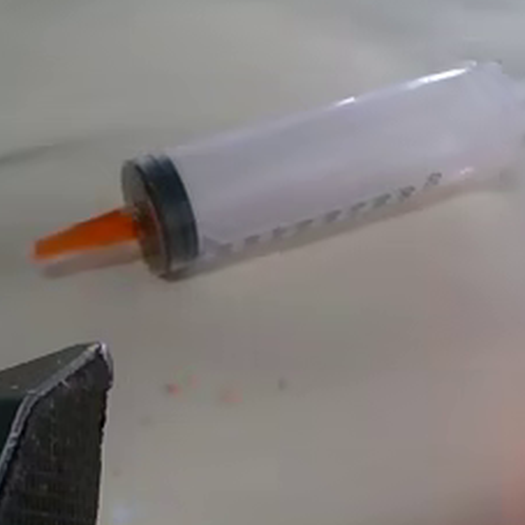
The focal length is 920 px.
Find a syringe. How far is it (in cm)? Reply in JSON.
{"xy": [241, 193], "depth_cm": 27.7}
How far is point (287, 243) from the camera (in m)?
0.285
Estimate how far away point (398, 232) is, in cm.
29.0
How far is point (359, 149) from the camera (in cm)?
29.6
